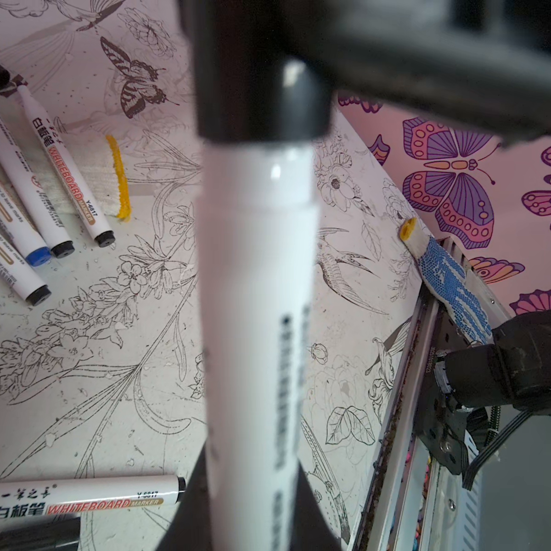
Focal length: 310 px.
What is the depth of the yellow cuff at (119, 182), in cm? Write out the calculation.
True span: about 6.8 cm
Endpoints: (113, 137), (124, 221)
Span in pixels = sqrt((124 - 113)^2 + (221 - 137)^2) = 85 px
Distance = focal length * true span / span in pixels = 310 * 6.8 / 85 = 24.8 cm
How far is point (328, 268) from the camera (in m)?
0.363
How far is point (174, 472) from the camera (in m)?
0.199
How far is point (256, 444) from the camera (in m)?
0.042
